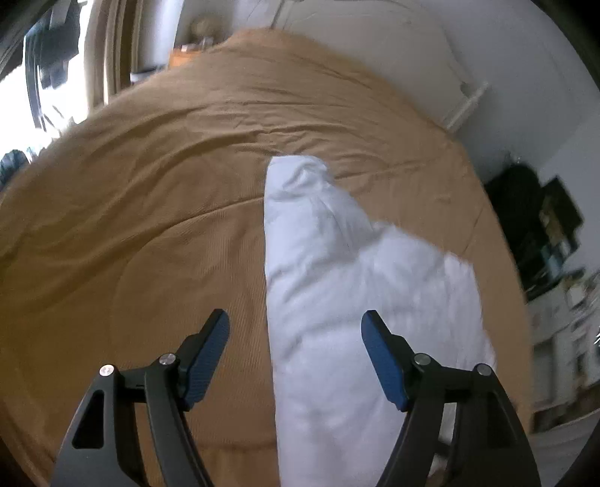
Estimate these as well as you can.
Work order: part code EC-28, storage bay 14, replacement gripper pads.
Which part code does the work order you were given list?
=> The work order lists part code EC-28.
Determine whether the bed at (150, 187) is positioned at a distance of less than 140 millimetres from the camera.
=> Nope.
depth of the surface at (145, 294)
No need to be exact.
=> 208 millimetres.
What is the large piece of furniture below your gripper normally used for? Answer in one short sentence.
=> It is normally used for sleeping or resting on.
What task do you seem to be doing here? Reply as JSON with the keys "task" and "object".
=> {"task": "handling or folding cloth on a bed", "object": "white cloth item"}
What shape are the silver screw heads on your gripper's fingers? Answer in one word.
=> Round
